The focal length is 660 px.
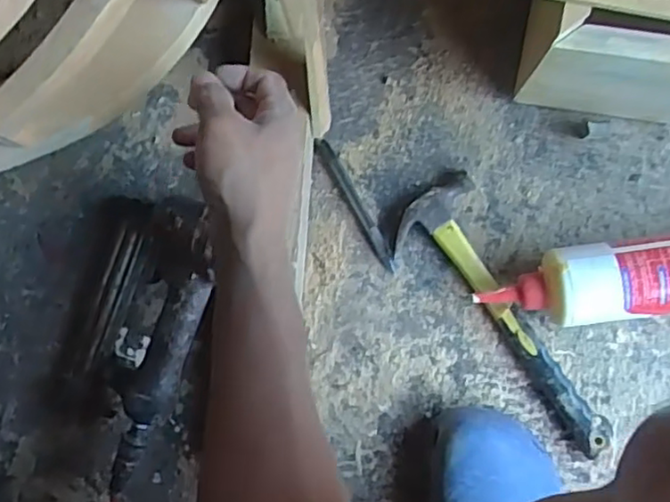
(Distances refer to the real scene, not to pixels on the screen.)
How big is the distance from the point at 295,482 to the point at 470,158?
1.196 feet

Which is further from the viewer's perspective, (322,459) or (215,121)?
(215,121)

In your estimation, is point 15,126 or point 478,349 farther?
point 478,349

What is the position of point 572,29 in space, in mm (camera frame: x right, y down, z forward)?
(163, -152, 461)

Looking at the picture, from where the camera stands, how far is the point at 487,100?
60.7 cm

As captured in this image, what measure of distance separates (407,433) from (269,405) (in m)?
0.278

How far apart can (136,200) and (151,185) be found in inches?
1.34

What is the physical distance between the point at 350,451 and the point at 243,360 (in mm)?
274

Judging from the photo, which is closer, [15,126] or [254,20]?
[15,126]

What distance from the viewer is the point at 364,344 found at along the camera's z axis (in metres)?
0.605

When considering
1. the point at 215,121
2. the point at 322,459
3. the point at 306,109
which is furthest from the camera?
the point at 306,109

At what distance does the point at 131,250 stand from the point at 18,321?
146mm

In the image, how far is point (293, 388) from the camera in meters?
0.357

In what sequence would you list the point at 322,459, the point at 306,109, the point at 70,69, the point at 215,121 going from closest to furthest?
1. the point at 322,459
2. the point at 215,121
3. the point at 70,69
4. the point at 306,109

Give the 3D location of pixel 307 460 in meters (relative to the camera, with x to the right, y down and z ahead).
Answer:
(-0.014, 0.110, 0.343)

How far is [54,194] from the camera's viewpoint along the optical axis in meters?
0.638

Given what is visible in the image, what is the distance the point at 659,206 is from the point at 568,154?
0.089 m

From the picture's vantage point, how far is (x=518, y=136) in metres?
0.602

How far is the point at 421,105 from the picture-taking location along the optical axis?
61.4 cm

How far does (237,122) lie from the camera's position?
0.392m

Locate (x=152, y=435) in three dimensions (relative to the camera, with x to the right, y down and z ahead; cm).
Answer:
(-17.4, 17.7, 62.1)

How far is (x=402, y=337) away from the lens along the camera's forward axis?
60.3cm

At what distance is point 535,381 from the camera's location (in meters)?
0.583
